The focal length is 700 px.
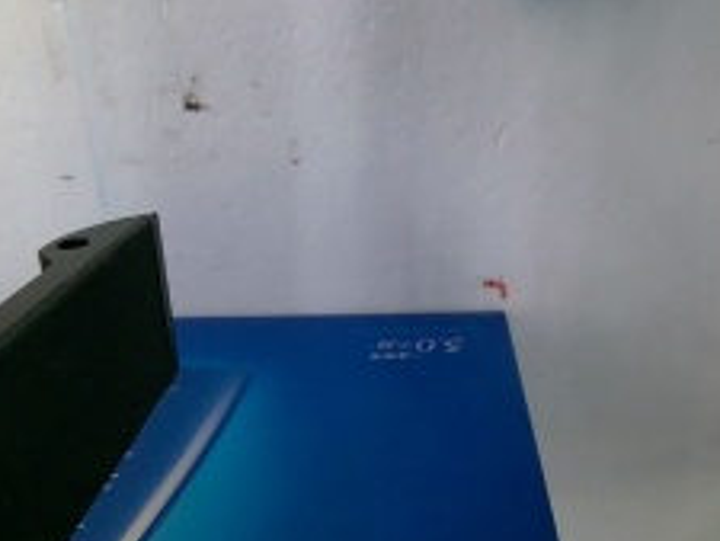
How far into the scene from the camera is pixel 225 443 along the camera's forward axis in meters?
0.209

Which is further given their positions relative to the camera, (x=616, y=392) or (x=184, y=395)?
(x=616, y=392)

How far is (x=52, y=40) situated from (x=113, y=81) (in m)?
0.025

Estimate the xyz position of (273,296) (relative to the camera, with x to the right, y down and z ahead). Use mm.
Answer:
(-34, 10, 286)

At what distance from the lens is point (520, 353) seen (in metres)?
0.286

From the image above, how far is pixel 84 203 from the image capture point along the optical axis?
278 mm

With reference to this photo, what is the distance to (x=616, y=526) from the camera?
1.030ft

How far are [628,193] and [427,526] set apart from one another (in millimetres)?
154

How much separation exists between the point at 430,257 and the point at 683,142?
0.350ft

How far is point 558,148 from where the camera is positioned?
0.835 feet

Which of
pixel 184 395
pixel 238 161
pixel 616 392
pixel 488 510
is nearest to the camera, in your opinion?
pixel 488 510

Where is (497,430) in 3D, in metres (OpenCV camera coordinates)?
(0.041, 0.047, 0.205)

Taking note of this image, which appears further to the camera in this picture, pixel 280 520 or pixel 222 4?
pixel 222 4

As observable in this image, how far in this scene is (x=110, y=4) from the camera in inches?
9.86

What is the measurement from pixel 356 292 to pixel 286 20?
107 millimetres

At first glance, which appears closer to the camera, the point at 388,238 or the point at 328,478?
the point at 328,478

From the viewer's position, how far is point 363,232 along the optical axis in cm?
27.3

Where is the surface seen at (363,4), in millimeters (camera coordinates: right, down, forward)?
(1, -94, 242)

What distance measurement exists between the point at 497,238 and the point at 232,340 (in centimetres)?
10.9

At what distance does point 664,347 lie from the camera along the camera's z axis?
280 millimetres

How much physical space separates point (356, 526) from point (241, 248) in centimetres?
13.5

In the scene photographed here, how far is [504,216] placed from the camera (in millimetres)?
266

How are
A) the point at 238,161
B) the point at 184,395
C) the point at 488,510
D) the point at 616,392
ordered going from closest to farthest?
1. the point at 488,510
2. the point at 184,395
3. the point at 238,161
4. the point at 616,392
